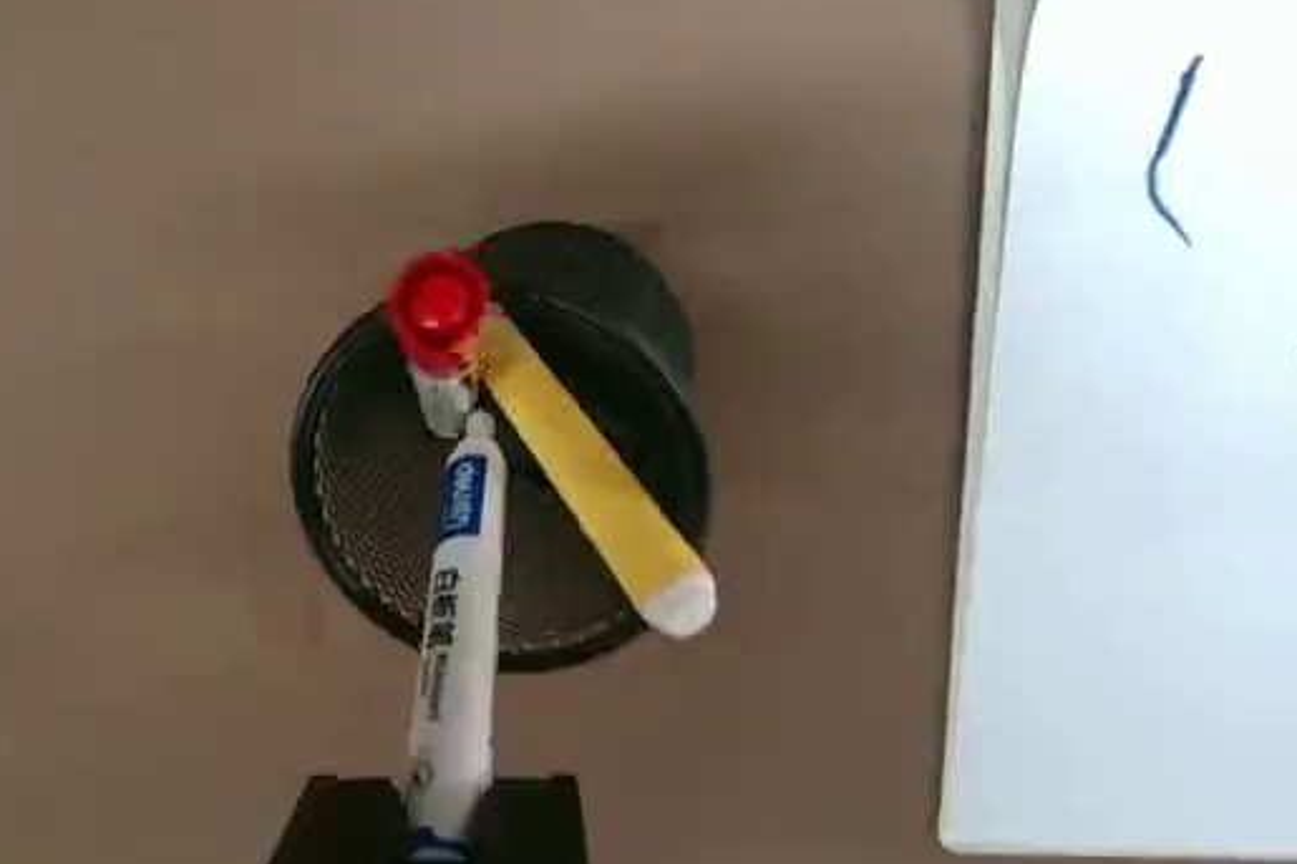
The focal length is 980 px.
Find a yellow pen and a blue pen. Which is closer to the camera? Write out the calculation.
Yellow pen: at (588, 489), depth ≈ 20.1 cm
Blue pen: at (449, 625), depth ≈ 16.9 cm
Compare the depths: 16.9 < 20.1
Closer: blue pen
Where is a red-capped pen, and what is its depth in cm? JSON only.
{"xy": [439, 316], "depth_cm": 17.3}
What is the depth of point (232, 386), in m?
0.31
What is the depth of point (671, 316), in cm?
26.2
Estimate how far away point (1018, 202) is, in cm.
24.7
